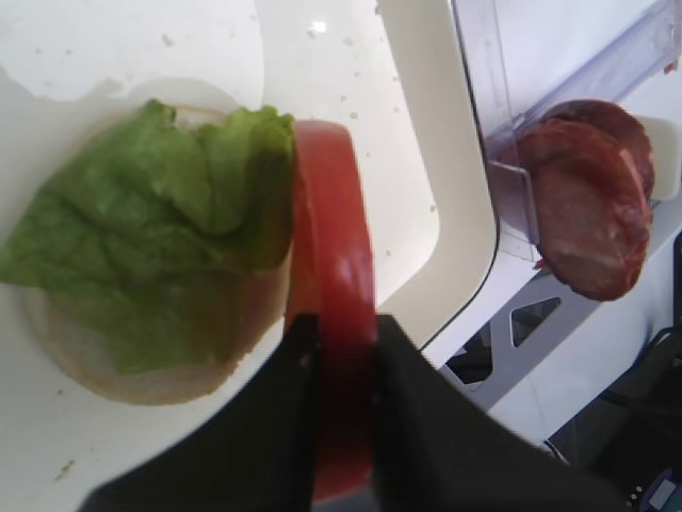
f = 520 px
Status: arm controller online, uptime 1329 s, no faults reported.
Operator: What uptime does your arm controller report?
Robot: 1329 s
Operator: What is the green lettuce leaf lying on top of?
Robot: a round piece of bread
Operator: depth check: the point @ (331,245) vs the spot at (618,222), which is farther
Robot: spot at (618,222)
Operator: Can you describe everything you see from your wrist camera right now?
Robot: A green lettuce leaf lies on a round piece of bread on a pale surface, with a glossy red item beside it in front of my dark, blurry gripper. Crumbs are scattered around. To the right, reddish slices that look like deli meat sit by a clear plastic holder, near a grey frame with cut-out openings.
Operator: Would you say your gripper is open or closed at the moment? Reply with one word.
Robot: Closed
